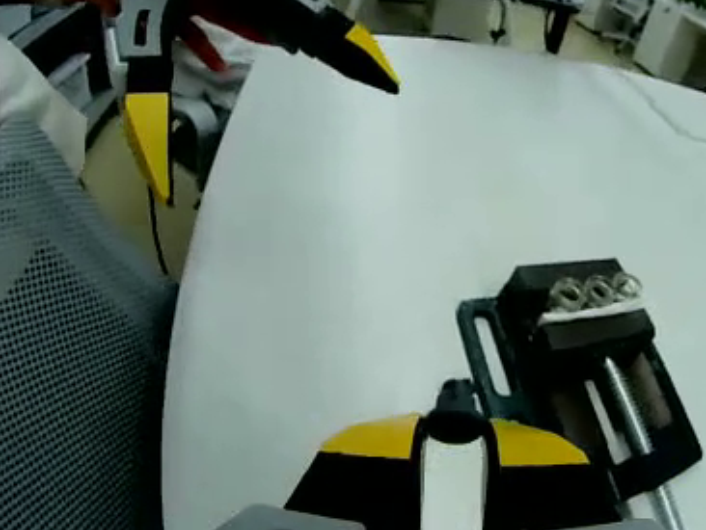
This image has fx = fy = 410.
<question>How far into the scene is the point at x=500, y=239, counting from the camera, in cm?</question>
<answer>Roughly 29.8 cm.</answer>
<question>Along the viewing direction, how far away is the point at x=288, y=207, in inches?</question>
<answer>About 12.4 in from the camera.</answer>
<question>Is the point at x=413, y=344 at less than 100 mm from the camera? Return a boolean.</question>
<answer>False</answer>
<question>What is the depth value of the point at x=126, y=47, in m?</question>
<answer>The camera is 0.147 m from the point at x=126, y=47.</answer>
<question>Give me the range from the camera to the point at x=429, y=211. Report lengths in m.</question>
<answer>I'd estimate 0.316 m.</answer>
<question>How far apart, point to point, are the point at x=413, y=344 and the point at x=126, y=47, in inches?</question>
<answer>I get 8.8 in.</answer>
